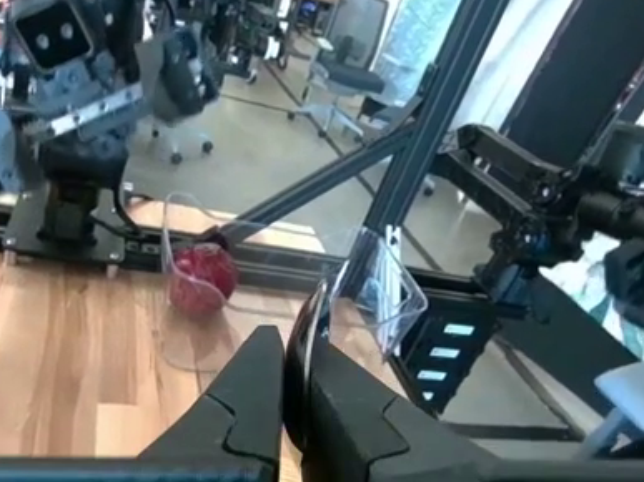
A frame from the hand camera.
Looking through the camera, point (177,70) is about 0.368 meters away.
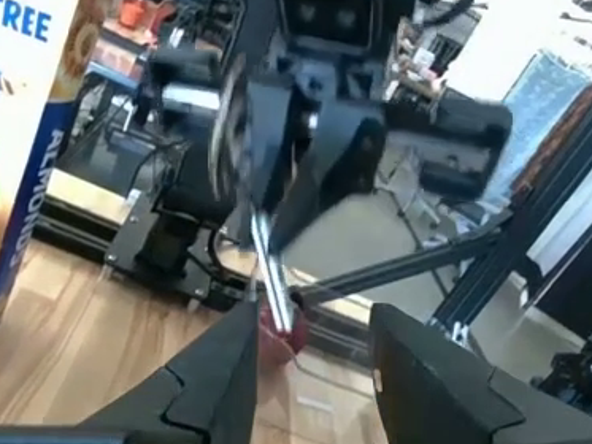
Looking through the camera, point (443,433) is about 0.073 meters away.
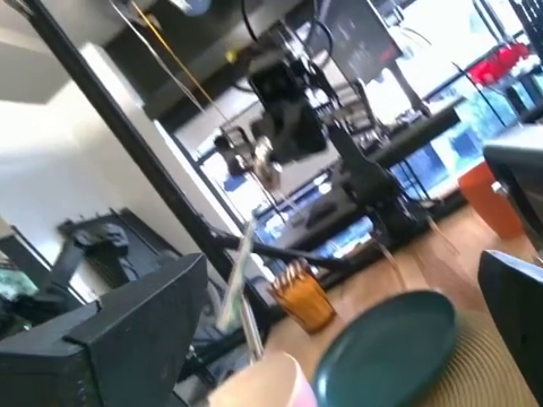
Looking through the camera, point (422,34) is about 3.259 meters away.
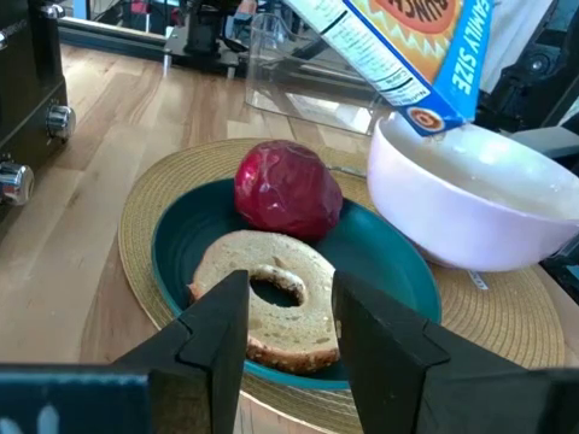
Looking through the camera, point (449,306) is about 0.316 meters away.
